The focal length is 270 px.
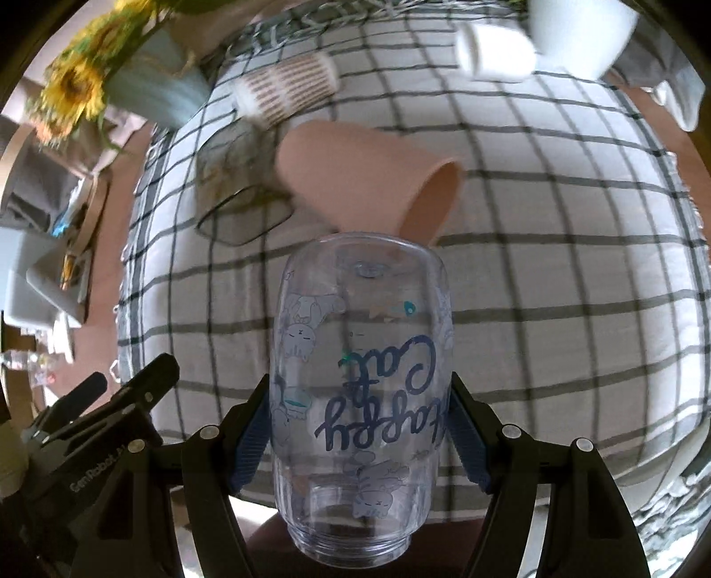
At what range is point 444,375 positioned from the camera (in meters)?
0.088

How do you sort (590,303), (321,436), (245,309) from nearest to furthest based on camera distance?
(321,436), (590,303), (245,309)

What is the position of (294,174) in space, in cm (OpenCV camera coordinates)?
(-4.0, -8.1, 15.2)

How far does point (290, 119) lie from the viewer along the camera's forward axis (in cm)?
22.0

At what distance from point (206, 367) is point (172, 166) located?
26.7 cm

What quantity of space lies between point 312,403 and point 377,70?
30.7 cm

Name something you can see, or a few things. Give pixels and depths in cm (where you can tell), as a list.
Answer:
- patterned paper cup (289, 84): 17.5 cm
- sunflower vase (147, 84)
- white bowl (582, 31)
- pink cup (368, 177): 12.1 cm
- checked cloth (555, 276): 15.1 cm
- white cup (493, 48)

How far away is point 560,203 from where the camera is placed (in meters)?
0.155

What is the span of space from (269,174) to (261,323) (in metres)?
0.109

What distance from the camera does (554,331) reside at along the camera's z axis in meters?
0.147

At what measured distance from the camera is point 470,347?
160mm

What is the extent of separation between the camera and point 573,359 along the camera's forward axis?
0.140 metres

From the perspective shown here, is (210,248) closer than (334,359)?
No

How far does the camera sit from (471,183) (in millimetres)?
173

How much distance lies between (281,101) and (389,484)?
27.2cm

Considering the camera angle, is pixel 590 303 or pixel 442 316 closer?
pixel 442 316

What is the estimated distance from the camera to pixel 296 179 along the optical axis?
0.503 ft

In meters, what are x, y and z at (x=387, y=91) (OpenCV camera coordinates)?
(0.027, -0.203, 0.201)
